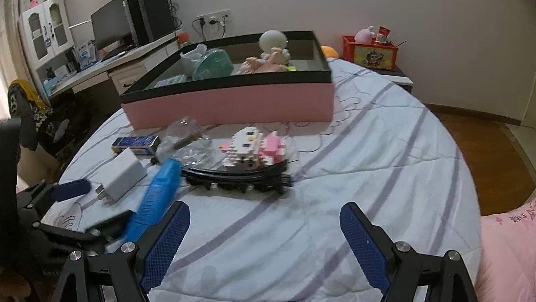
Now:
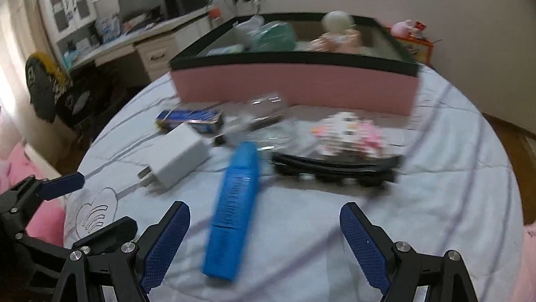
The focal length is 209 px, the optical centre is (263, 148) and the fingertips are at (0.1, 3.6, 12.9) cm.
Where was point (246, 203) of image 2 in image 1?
[158, 206]
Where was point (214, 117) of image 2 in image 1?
[152, 141]
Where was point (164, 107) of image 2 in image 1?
[120, 135]
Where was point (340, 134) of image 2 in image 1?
[237, 147]
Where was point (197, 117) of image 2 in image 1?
[139, 142]
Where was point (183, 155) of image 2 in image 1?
[124, 174]
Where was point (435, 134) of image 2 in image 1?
[355, 135]
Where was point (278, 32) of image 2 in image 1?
[217, 58]
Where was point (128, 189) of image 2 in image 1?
[89, 202]
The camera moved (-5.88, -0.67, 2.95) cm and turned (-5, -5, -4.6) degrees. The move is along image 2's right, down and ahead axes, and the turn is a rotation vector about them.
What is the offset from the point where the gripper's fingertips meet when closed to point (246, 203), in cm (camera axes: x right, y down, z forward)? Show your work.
In image 1: (158, 206)
Lens distortion: too large to triangulate
Depth by eye ~ 12.2 cm
Right of the camera = (x - centre x) * depth / focal length = (246 - 263) * 12.2 / 209 = -1.0 cm
Down from the camera = (y - centre y) * depth / focal length = (203 - 148) * 12.2 / 209 = 3.2 cm
Offset = (right, down, depth) - fingertips = (-1.0, 3.2, 12.2) - (0.1, 3.6, 12.9) = (-1.1, -0.4, -0.7) cm
Would closing now pinch that exact spot? yes
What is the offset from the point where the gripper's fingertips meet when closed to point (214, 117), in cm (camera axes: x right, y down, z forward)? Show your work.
In image 1: (152, 141)
Lens distortion: too large to triangulate
Depth by eye ~ 18.8 cm
Right of the camera = (x - centre x) * depth / focal length = (214 - 263) * 18.8 / 209 = -4.4 cm
Down from the camera = (y - centre y) * depth / focal length = (117 - 148) * 18.8 / 209 = -2.8 cm
Offset = (right, down, depth) - fingertips = (-4.4, -2.8, 18.8) - (0.1, 3.6, 12.9) = (-4.5, -6.4, 5.9) cm
Would closing now pinch that exact spot? no
